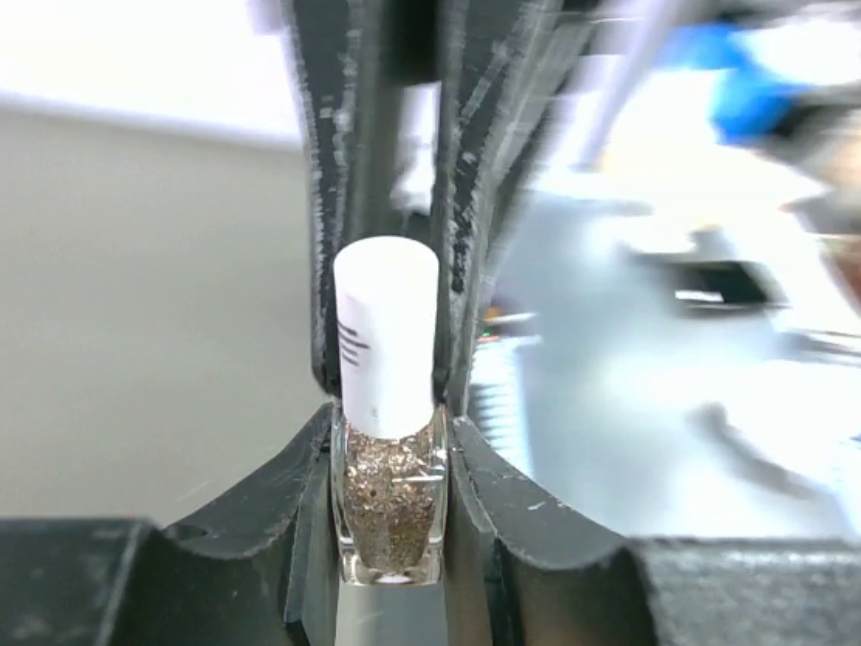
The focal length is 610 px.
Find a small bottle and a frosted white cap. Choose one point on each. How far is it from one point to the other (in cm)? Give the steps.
Small bottle: at (387, 431), depth: about 10.2 cm
Frosted white cap: at (384, 273), depth: about 8.9 cm
Difference across the image: about 2.5 cm
Depth difference = 10.2 - 8.9 = 1.3 cm
Distance = sqrt(difference across the image^2 + depth difference^2) = sqrt(2.5^2 + 1.3^2) = 2.8 cm
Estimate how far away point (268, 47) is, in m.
0.674
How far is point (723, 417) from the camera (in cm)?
61.1
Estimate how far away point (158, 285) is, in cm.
57.9
